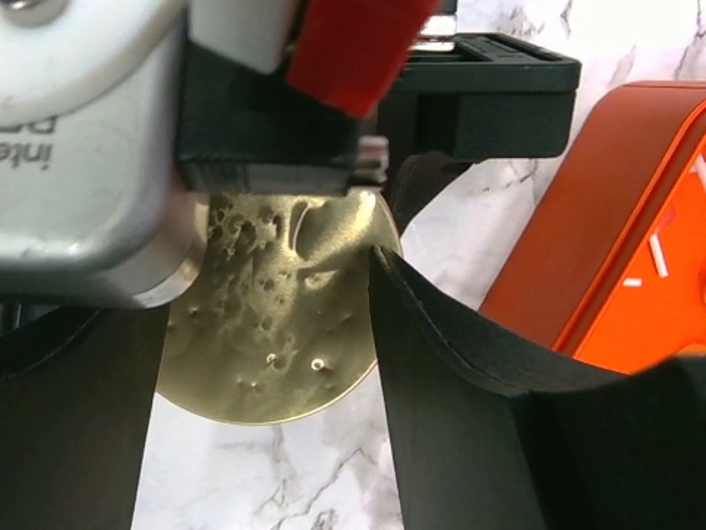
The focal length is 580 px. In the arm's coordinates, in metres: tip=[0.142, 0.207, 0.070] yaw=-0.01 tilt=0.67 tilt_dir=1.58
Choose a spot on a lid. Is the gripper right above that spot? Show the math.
Lid: pixel (274, 330)
Where the gripper would land: (267, 260)
Error right in the image ≈ 0.001 m
Error up in the image ≈ -0.019 m
Image right, in the arm's axes = (cos(yaw), sin(yaw)) = (cos(-0.01), sin(-0.01)) = (1.000, -0.010)
Image up, in the arm's axes = (-sin(yaw), cos(yaw)) = (0.010, 1.000)
Move = error right · image right + error up · image up = 0.001 · (1.000, -0.010) + (-0.019) · (0.010, 1.000) = (0.001, -0.019) m
Goal = tip + move = (0.142, 0.207) + (0.001, -0.019) = (0.143, 0.188) m
Distance to move = √(0.001² + (-0.019)²) = 0.019 m
Lined up (within 0.02 m)? 0.019 < 0.02, so yes
